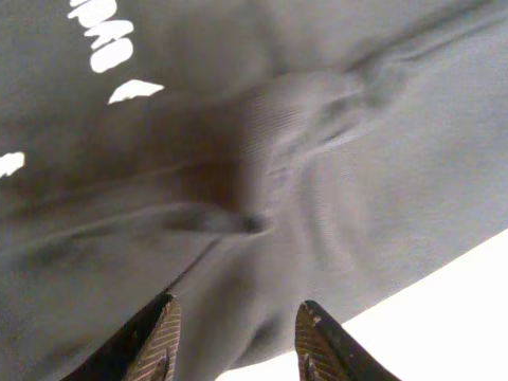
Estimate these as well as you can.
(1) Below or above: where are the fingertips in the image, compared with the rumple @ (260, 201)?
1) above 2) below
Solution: 2) below
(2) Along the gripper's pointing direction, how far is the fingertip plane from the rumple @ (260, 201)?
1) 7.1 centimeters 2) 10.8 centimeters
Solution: 1) 7.1 centimeters
